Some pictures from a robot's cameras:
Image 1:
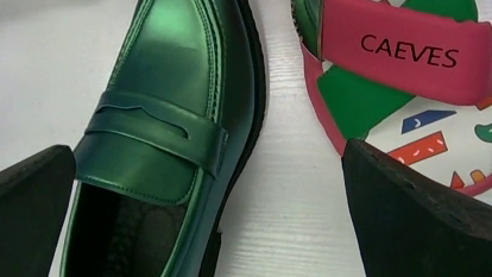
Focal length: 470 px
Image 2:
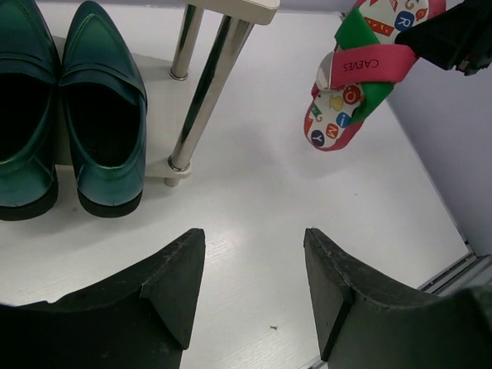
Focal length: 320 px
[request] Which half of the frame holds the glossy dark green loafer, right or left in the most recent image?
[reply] left
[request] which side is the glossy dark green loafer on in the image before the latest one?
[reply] left
